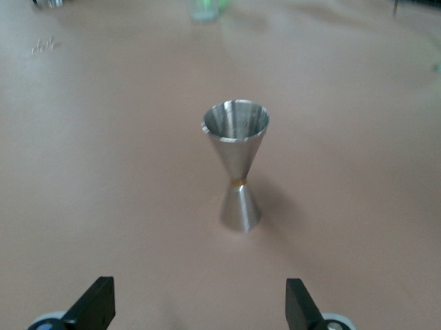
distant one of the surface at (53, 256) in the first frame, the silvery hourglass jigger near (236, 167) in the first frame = surface at (53, 256) in the first frame
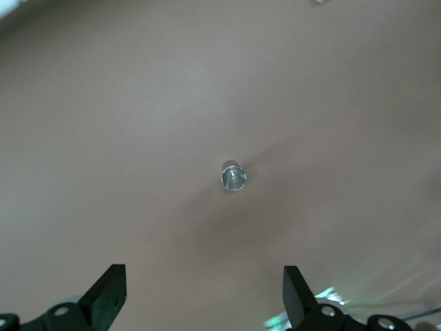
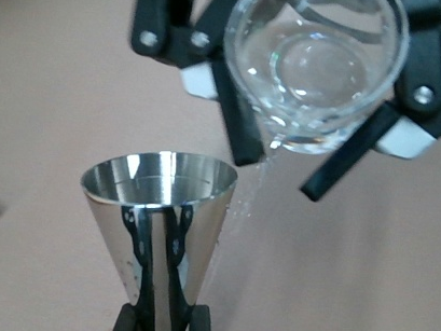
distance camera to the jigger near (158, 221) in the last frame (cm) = 10.4
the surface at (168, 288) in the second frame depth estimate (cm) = 67.0
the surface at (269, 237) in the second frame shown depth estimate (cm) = 66.2
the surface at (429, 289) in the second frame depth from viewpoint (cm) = 70.1
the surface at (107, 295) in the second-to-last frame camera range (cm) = 12.6
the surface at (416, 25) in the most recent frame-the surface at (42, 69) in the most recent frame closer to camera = surface at (416, 25) in the most recent frame
